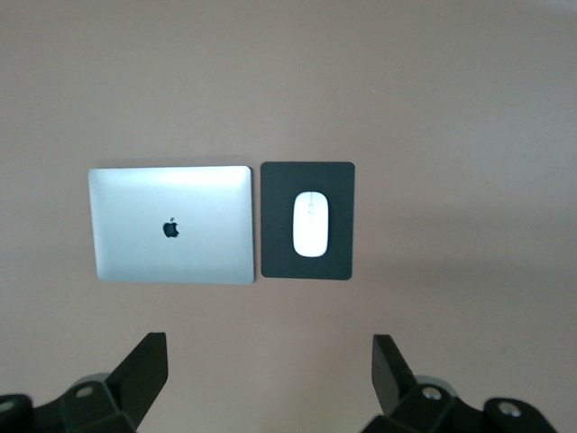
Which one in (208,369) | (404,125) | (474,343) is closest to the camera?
(404,125)

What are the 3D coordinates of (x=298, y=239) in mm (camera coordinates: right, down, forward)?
(13, 33, 610)

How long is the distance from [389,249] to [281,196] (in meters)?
0.21

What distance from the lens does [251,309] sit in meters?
0.65

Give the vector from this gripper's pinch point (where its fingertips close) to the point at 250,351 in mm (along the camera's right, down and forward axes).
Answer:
(-68, 186, 498)

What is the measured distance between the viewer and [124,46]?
0.61 meters

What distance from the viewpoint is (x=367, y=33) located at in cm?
56.9

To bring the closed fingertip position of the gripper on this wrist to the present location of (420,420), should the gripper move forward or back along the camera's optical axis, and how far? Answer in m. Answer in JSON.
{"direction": "back", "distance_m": 0.073}

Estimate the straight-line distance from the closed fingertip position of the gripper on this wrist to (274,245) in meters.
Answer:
0.47

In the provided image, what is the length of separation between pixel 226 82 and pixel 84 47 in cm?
26.7

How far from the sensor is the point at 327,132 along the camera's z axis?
59.6 cm

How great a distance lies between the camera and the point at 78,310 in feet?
2.24

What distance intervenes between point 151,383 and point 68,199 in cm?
64.5

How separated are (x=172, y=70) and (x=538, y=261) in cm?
71.1

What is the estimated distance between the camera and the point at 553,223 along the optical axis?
58.0 cm

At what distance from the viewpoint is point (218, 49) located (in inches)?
23.38

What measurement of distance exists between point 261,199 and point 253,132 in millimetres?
118

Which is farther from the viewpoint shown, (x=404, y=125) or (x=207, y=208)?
(x=207, y=208)

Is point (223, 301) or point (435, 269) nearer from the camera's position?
point (435, 269)

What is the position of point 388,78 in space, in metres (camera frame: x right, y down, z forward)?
(0.160, -0.235, 0.575)

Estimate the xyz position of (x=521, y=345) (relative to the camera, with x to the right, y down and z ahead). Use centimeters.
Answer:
(40.7, 22.2, 61.3)

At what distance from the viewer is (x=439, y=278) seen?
0.61 m

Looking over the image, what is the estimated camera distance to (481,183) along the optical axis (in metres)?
0.58

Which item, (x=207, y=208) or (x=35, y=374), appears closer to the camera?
(x=207, y=208)

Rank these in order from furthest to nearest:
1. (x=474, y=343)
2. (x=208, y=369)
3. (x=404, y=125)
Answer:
1. (x=208, y=369)
2. (x=474, y=343)
3. (x=404, y=125)

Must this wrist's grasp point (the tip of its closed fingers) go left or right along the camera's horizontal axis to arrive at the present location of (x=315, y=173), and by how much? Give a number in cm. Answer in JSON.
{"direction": "right", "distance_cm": 5.1}

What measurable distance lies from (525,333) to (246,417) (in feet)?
1.77
